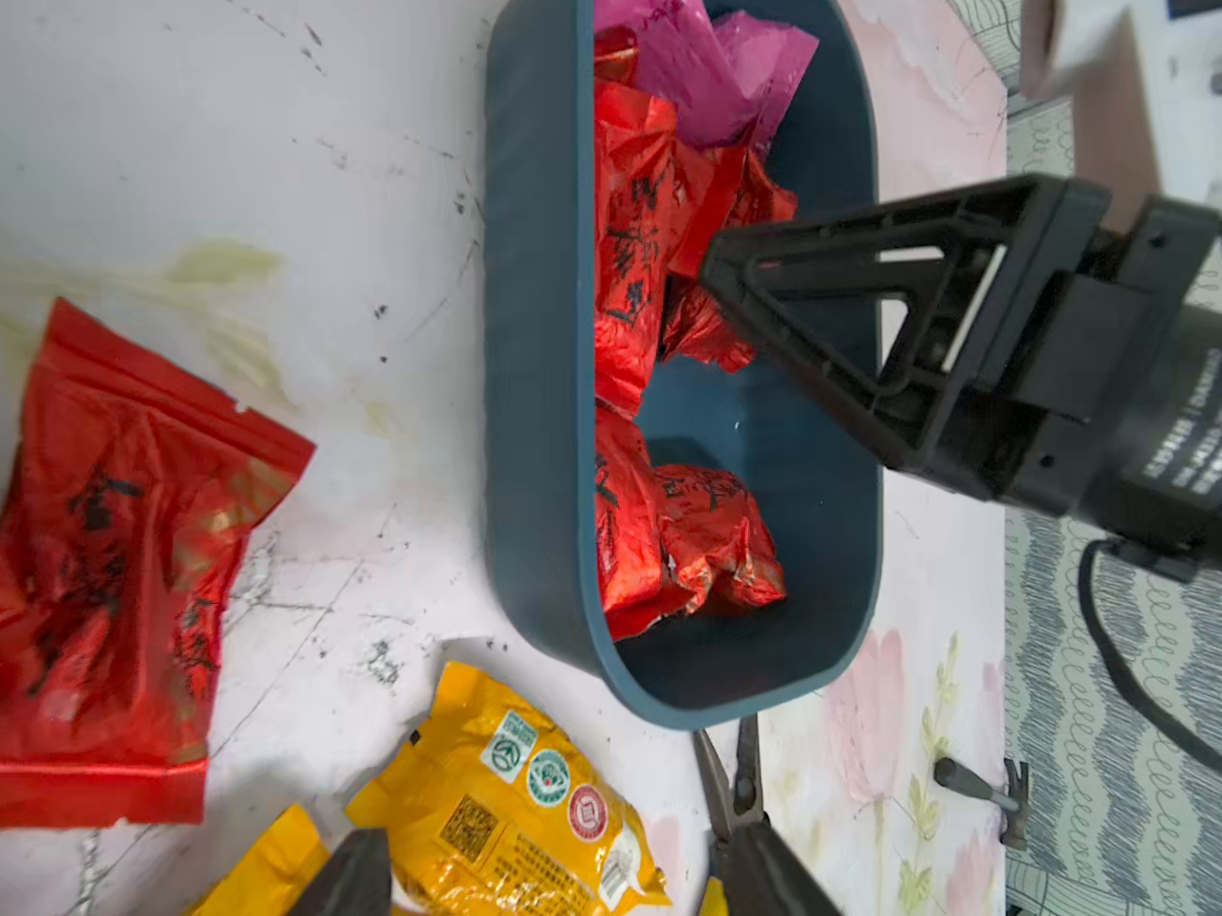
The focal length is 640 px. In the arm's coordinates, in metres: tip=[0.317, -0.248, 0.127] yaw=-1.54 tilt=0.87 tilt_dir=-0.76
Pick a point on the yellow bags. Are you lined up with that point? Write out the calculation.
Yellow bags: pixel (518, 834)
Where the gripper would land if lowered straight down: (310, 727)
Offset right in the image ≈ 0.050 m
Offset up in the image ≈ -0.031 m
Image right, in the arm's axes = (cos(yaw), sin(yaw)) = (cos(-1.54), sin(-1.54)) = (0.031, -1.000)
Image up, in the arm's axes = (-sin(yaw), cos(yaw)) = (1.000, 0.031)
Move = offset right · image right + offset up · image up = 0.050 · (0.031, -1.000) + (-0.031) · (1.000, 0.031) = (-0.029, -0.051) m
Target = tip + move = (0.317, -0.248) + (-0.029, -0.051) = (0.288, -0.299) m
Distance to move = √((-0.029)² + (-0.051)²) = 0.059 m
Lined up (within 0.02 m)? 0.059 ≥ 0.02, so no
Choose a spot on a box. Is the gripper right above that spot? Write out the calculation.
Box: pixel (532, 342)
Where the gripper would land if lowered straight down: (310, 727)
Offset right in the image ≈ 0.044 m
Offset up in the image ≈ 0.102 m
Image right, in the arm's axes = (cos(yaw), sin(yaw)) = (cos(-1.54), sin(-1.54)) = (0.031, -1.000)
Image up, in the arm's axes = (-sin(yaw), cos(yaw)) = (1.000, 0.031)
Move = offset right · image right + offset up · image up = 0.044 · (0.031, -1.000) + 0.102 · (1.000, 0.031) = (0.103, -0.041) m
Target = tip + move = (0.317, -0.248) + (0.103, -0.041) = (0.420, -0.289) m
Distance to move = √(0.103² + (-0.041)²) = 0.111 m
Lined up (within 0.02 m)? 0.111 ≥ 0.02, so no
